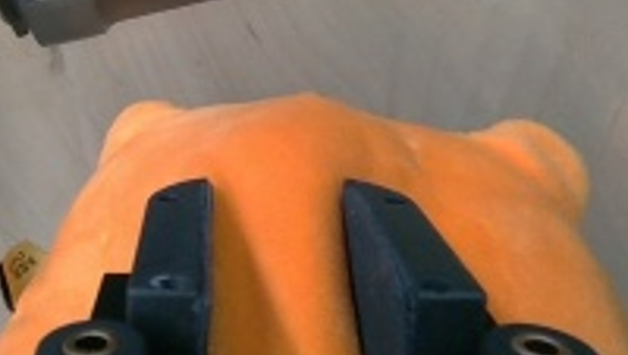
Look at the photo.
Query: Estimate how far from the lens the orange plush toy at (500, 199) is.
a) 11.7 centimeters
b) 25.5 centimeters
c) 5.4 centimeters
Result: a
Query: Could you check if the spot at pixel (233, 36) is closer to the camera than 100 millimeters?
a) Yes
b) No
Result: b
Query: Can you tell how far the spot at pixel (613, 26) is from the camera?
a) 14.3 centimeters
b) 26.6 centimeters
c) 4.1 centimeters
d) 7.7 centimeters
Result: a
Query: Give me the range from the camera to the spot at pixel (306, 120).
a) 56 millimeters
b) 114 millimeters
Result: b
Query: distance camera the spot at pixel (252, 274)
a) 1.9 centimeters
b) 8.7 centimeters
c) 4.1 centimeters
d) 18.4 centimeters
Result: b
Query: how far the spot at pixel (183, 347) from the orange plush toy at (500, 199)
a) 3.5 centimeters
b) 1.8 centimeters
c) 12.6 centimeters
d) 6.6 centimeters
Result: d
